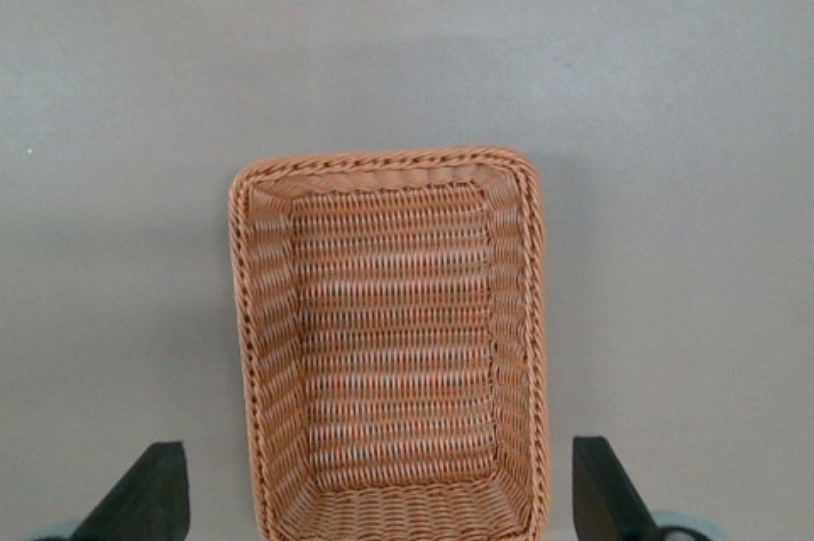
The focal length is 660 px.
Is the gripper pointing at the basket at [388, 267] tightly enough, meaning within 2cm? Write 1 for yes and 0 for no.
Answer: 0
Along the tool's pointing axis, how far past the tip is the basket?
Answer: approximately 40.5cm
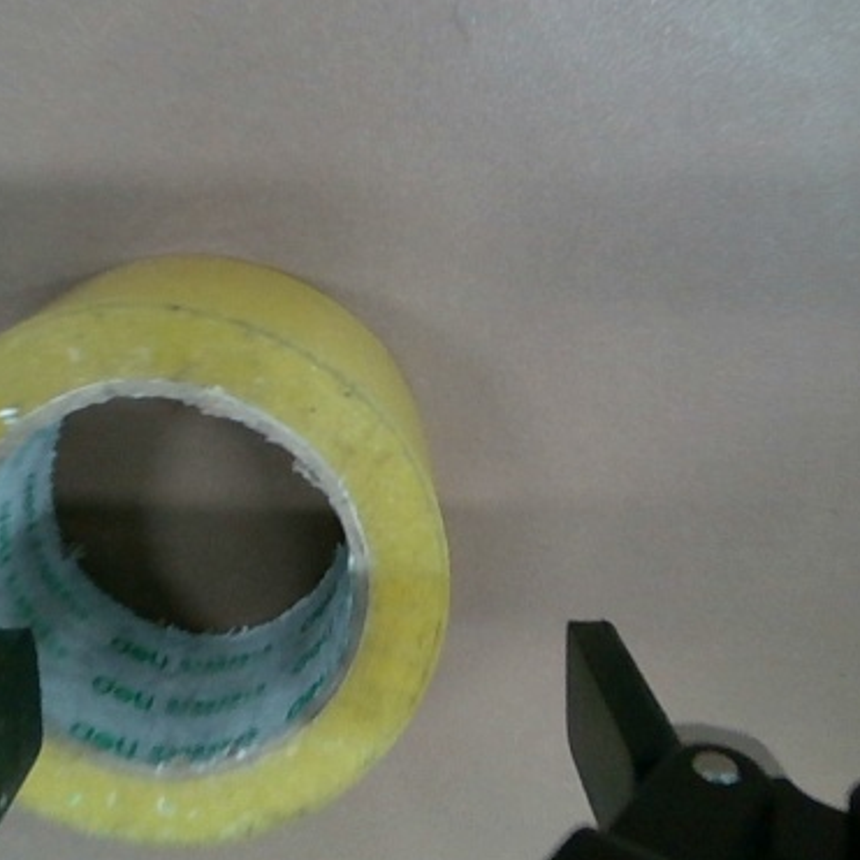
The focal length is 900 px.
Along the tool's pointing axis, how far past the tip is the tape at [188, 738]?
Answer: approximately 1.3cm
